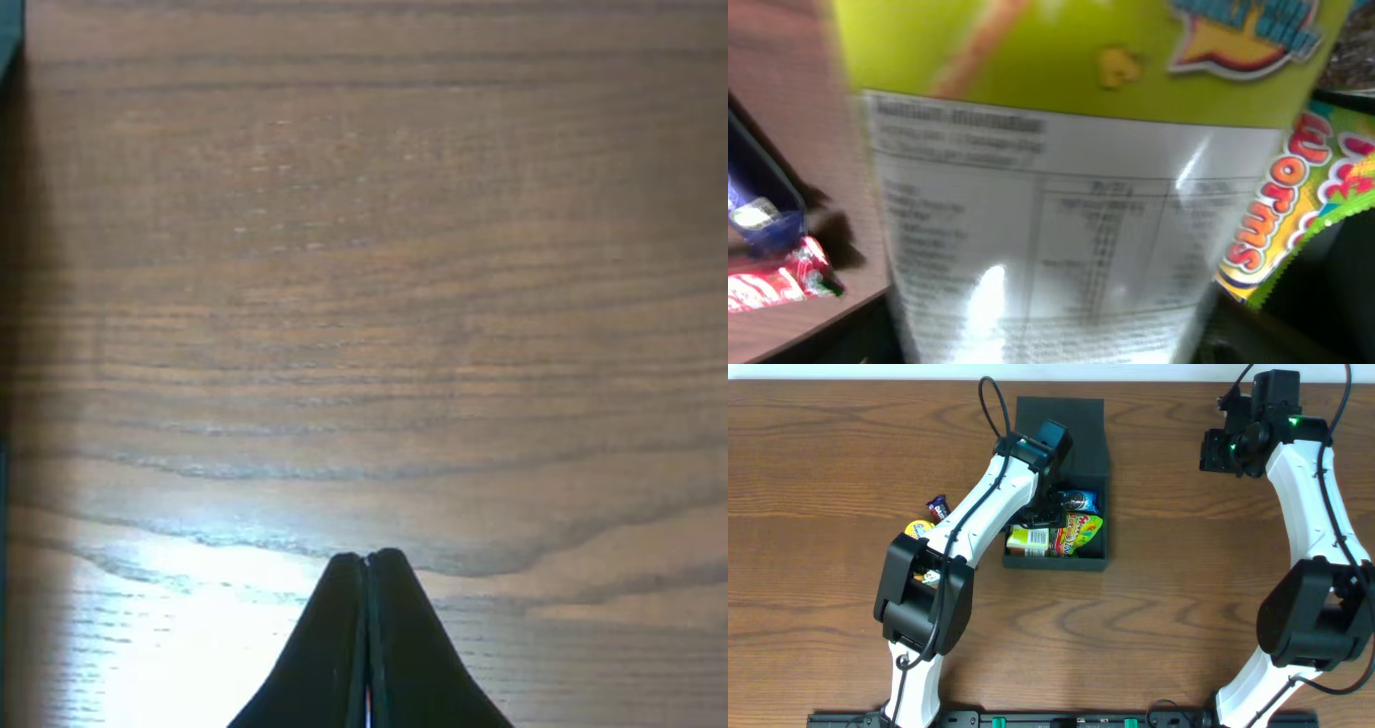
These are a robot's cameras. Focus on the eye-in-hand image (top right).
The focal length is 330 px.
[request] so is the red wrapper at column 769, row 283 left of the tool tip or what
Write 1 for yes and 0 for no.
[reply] 1
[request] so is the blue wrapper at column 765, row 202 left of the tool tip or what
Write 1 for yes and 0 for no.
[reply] 1
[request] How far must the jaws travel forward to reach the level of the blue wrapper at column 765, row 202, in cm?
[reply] 6.0
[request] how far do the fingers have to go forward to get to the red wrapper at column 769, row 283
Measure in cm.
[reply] 5.4
